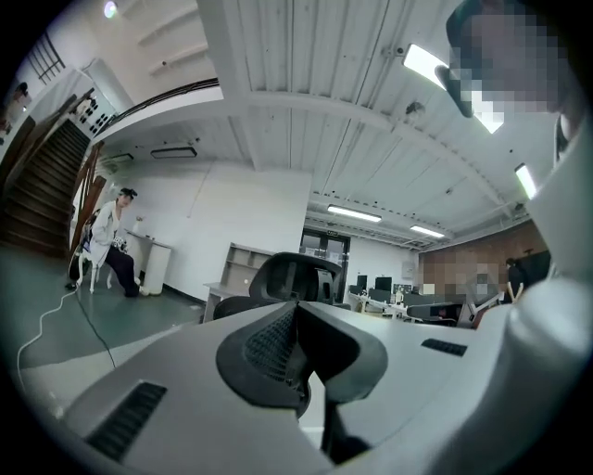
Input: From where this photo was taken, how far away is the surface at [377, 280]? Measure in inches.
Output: approximately 114.9 in
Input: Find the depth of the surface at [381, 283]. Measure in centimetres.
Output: approximately 274.6 cm
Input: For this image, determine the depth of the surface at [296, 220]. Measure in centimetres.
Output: approximately 212.7 cm
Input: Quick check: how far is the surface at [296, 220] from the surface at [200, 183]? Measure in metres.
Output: approximately 1.926 m
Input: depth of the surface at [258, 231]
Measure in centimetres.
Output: approximately 204.5 cm
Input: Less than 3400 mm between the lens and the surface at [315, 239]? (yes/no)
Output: no
